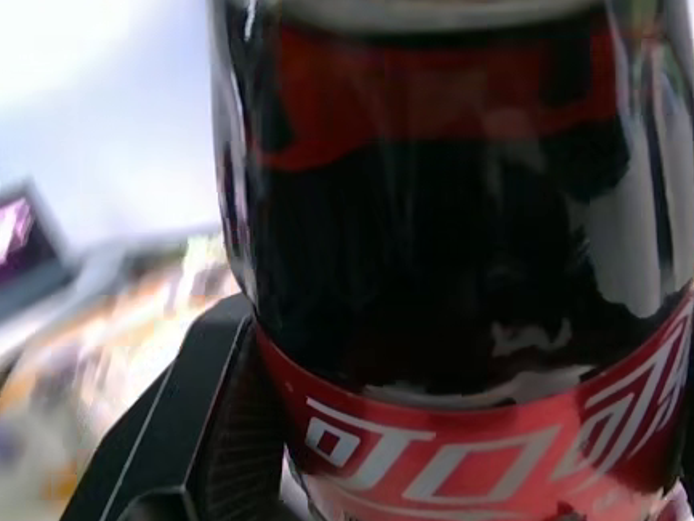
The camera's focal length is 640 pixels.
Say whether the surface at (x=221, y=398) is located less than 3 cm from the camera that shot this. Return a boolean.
false
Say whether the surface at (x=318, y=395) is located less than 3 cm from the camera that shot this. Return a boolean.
false
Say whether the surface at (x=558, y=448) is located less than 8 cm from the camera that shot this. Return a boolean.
true
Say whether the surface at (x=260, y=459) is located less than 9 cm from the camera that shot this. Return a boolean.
true
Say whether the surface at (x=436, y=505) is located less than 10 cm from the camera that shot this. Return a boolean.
true
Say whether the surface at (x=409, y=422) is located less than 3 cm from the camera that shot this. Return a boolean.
false
